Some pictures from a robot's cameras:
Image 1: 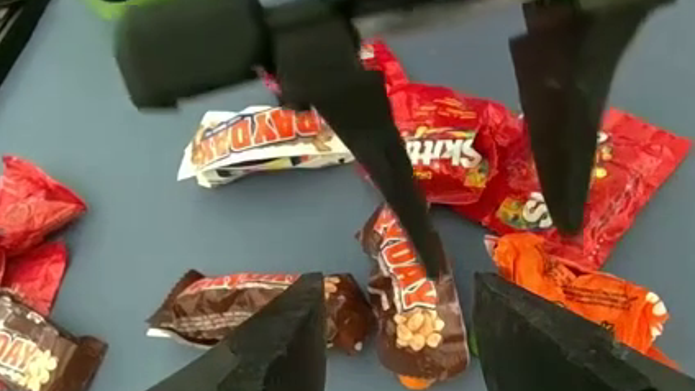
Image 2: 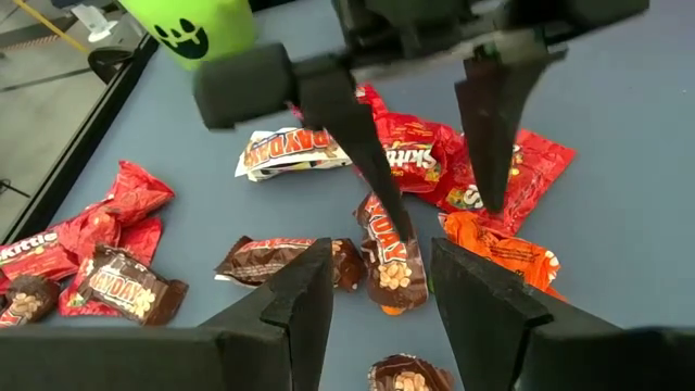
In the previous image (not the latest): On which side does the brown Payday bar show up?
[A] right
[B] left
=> [B]
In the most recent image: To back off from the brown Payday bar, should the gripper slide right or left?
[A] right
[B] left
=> [A]
